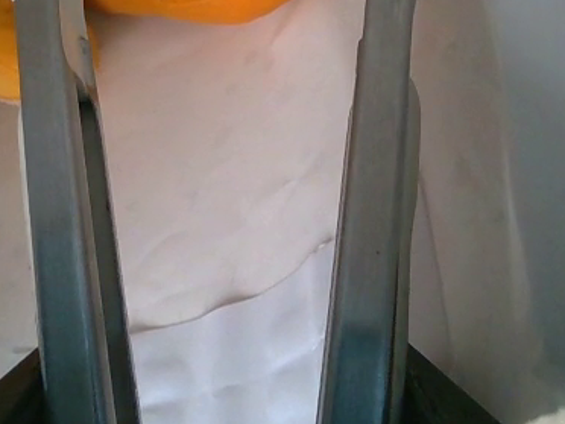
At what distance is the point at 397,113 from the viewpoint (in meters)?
0.084

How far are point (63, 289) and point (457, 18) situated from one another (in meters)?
0.203

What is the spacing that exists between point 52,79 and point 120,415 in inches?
1.81

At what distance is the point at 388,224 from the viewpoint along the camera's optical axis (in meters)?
0.082

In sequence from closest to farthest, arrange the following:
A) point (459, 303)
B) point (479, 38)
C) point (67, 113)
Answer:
point (67, 113) → point (479, 38) → point (459, 303)

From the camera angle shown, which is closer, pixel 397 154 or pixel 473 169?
pixel 397 154

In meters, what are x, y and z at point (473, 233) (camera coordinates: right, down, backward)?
(0.074, 0.008, -0.245)

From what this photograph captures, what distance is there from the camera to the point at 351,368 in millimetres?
79

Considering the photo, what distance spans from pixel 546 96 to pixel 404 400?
18.2 cm

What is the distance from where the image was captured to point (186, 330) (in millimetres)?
291

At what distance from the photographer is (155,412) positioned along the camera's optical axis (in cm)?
30.5

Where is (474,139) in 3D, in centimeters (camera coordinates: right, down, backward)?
(7.4, -2.9, -23.8)

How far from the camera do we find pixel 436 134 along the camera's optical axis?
0.242 metres

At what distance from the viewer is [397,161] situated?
83 millimetres

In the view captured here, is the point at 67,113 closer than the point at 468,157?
Yes

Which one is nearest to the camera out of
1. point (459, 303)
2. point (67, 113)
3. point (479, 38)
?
point (67, 113)

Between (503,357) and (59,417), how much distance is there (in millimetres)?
211

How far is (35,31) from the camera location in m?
0.079

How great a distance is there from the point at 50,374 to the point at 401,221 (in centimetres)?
5.1

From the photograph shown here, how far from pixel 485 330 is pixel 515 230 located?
4.2cm

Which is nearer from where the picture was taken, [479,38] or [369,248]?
[369,248]

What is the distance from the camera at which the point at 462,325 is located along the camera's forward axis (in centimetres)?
25.3

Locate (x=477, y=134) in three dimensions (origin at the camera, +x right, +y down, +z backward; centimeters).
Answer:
(7.5, -3.0, -23.7)
